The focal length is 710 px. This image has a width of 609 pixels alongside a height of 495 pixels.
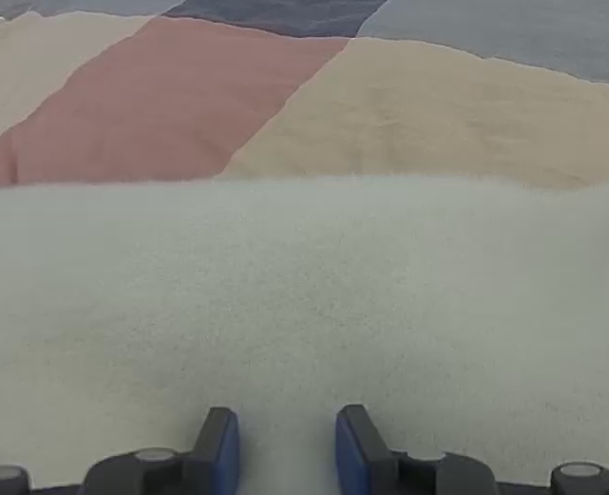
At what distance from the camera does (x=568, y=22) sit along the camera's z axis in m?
0.457

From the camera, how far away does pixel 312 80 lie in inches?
17.04

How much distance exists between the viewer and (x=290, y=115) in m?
0.400

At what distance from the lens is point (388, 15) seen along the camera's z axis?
19.89 inches

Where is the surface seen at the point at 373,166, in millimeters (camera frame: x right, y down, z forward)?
(34, -39, 344)

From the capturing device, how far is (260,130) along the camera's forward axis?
0.391 meters

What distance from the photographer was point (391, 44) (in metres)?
0.463

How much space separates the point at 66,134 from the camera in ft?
1.398

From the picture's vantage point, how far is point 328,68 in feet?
1.456

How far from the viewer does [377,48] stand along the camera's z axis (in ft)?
1.507

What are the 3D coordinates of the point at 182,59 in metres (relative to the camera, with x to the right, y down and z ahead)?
(-0.087, -0.135, 0.494)
